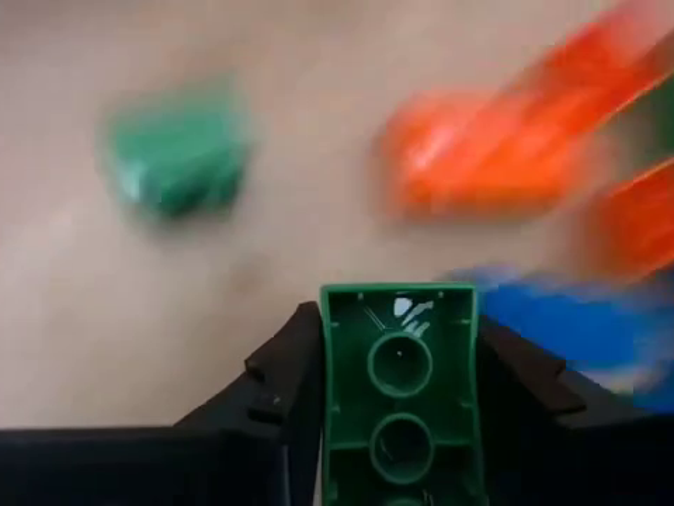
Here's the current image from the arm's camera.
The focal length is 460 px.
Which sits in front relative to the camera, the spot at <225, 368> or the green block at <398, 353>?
The green block at <398, 353>.
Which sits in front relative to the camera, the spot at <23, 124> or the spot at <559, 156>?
The spot at <23, 124>.
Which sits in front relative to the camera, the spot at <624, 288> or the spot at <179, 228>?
The spot at <179, 228>.
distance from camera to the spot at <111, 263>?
132 millimetres.
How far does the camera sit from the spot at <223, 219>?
141 millimetres.
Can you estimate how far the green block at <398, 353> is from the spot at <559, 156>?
101 millimetres.
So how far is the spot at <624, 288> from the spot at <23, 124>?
212 millimetres.
